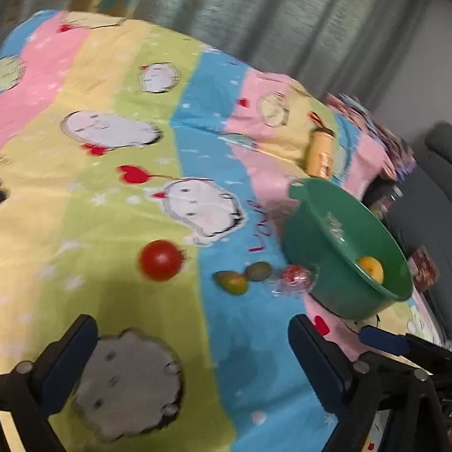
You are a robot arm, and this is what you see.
Which way would a fan aimed from the small green oval fruit located at x=257, y=271 at the red tomato located at x=161, y=259 push the air, left or right as seen by the camera?
[A] right [B] left
B
If the photo is rotated 180 degrees, on which side of the red tomato located at x=161, y=259 does the small green oval fruit located at x=257, y=271 appear, right or left?
[A] right [B] left
B
